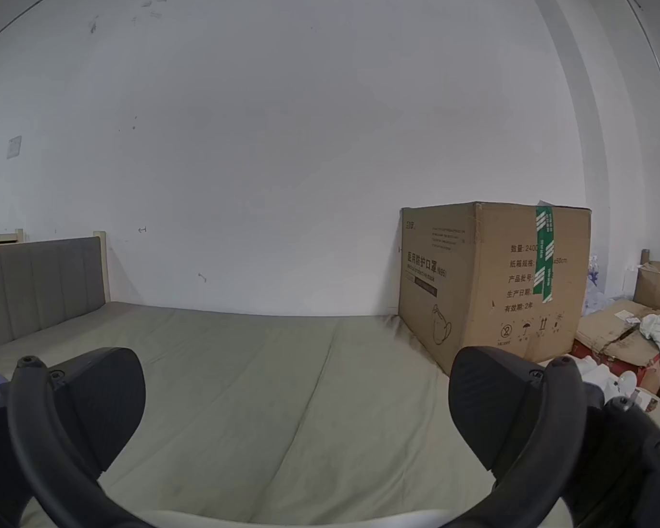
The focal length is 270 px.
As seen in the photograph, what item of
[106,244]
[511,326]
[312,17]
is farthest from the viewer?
[106,244]

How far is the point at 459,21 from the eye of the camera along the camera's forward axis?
3.451 ft

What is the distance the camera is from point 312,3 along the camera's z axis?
1001mm

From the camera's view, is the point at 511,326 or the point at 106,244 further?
the point at 106,244

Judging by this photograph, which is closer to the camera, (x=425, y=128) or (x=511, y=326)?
(x=511, y=326)

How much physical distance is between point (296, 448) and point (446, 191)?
119.2 cm

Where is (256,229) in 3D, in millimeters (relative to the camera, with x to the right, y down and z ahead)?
(-329, -151, 1183)

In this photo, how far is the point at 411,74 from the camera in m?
1.107

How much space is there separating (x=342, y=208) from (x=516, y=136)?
3.555ft

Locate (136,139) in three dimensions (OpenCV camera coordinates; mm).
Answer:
(-983, -613, 1053)

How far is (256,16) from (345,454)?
1790mm

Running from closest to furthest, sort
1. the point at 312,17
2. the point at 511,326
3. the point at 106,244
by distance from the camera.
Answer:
1. the point at 511,326
2. the point at 312,17
3. the point at 106,244

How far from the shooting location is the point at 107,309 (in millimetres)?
1035

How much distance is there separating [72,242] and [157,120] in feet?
2.432

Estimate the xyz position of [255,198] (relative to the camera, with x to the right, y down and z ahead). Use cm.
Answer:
(-33.0, -29.0, 116.0)

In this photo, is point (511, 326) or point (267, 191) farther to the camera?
point (267, 191)

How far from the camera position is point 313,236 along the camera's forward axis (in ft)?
3.968

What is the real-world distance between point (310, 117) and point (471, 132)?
32.28 inches

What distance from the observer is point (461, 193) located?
121.6 cm

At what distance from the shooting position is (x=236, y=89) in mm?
1063

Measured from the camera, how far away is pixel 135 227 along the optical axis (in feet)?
3.705

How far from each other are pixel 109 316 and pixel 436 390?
4.271 feet

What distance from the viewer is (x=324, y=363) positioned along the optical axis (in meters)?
0.823
